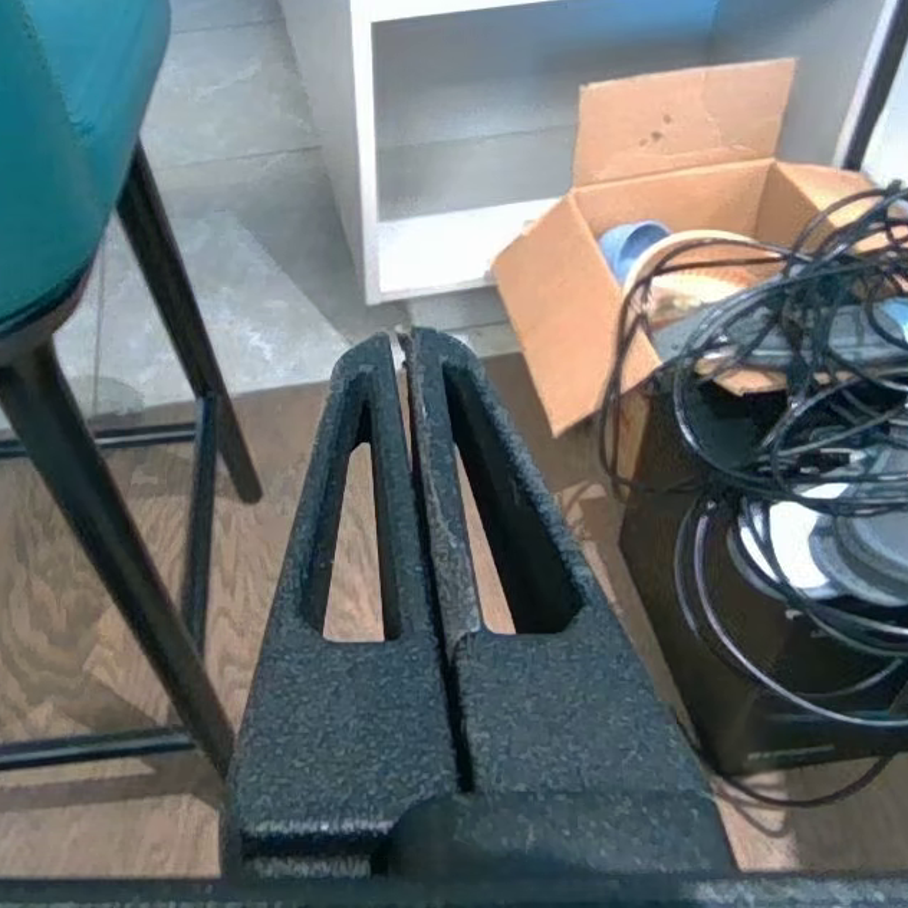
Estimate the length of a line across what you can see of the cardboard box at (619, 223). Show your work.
Physical size ≈ 39.0 cm
Endpoints: (508, 316), (791, 82)
Size in pixels = √((791 - 508)² + (316 - 82)²) = 367 px
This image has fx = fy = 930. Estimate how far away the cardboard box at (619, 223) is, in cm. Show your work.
Depth = focal length × physical size / size in pixels = 930 × 39.0 / 367 = 98.8 cm
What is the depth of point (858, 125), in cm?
102.6
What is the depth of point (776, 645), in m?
0.633
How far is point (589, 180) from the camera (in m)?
1.075
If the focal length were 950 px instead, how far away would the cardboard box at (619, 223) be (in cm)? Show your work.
Depth = focal length × physical size / size in pixels = 950 × 39.0 / 367 = 101.0 cm
